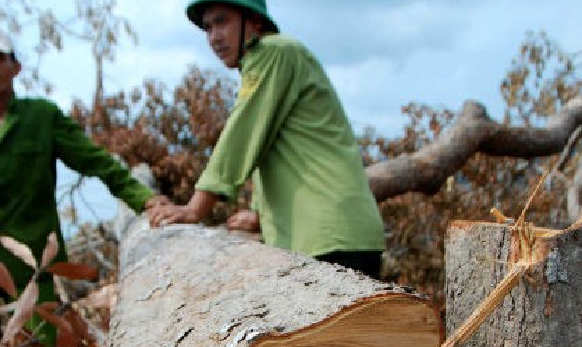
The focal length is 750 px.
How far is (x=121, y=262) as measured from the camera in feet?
11.2

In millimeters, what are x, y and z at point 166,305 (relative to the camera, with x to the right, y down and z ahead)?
(-333, 353, 2001)

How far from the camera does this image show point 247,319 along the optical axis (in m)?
1.52

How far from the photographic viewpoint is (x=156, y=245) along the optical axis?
9.40 ft

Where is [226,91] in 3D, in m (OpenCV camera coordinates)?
(-0.52, -0.66, 6.09)

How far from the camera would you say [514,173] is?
600cm

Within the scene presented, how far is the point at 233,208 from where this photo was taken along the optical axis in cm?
555

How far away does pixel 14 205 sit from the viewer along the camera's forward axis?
392 cm

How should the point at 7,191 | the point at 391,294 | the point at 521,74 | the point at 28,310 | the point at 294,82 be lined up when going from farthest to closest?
the point at 521,74 → the point at 7,191 → the point at 294,82 → the point at 28,310 → the point at 391,294

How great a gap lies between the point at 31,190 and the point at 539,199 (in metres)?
3.83

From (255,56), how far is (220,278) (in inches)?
46.0

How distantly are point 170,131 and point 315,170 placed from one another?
10.6 ft

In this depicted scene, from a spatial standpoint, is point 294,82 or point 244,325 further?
point 294,82

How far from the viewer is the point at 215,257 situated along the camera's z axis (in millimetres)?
2292

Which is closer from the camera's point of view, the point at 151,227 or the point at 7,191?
the point at 151,227

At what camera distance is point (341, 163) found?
2.91 m

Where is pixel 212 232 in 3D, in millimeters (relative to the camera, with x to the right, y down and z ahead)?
(-286, 213, 2739)

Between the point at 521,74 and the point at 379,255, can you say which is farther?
the point at 521,74

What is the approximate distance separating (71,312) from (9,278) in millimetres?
284

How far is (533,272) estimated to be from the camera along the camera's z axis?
4.79 feet

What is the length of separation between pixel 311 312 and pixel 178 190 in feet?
14.1

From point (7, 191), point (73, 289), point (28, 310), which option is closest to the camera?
point (28, 310)

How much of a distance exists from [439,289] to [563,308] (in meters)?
4.06
